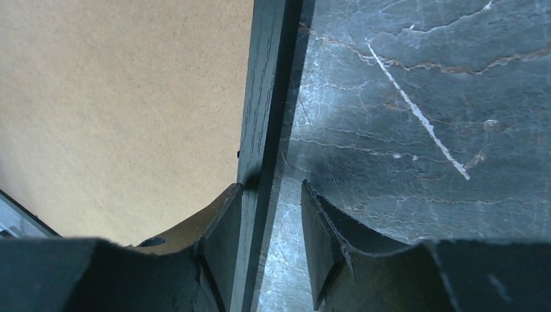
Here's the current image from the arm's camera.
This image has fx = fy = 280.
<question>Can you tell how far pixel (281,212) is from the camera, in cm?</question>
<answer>16.9</answer>
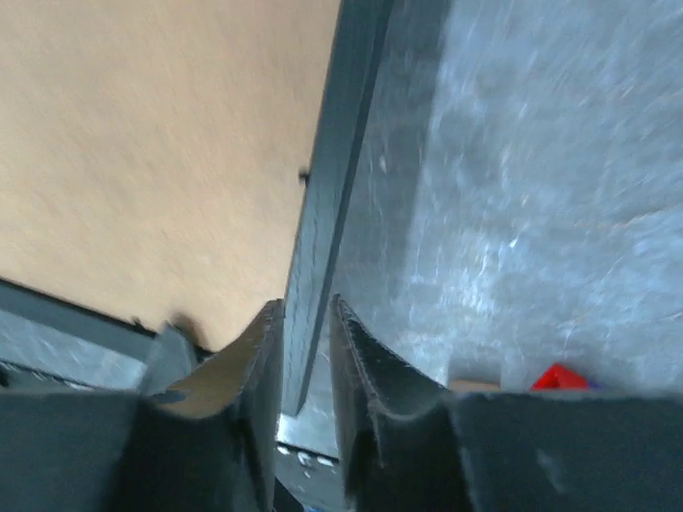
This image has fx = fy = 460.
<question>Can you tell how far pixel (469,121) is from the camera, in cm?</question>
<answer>22.9</answer>
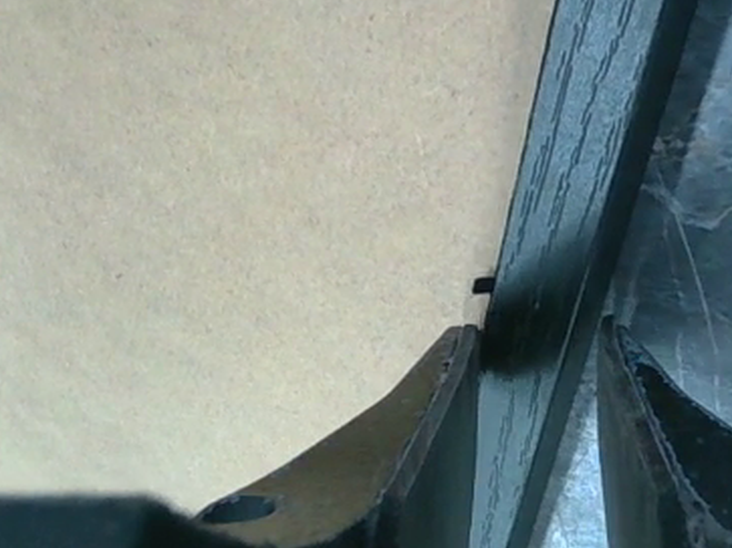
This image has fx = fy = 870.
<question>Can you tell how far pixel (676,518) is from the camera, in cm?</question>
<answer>6.7</answer>
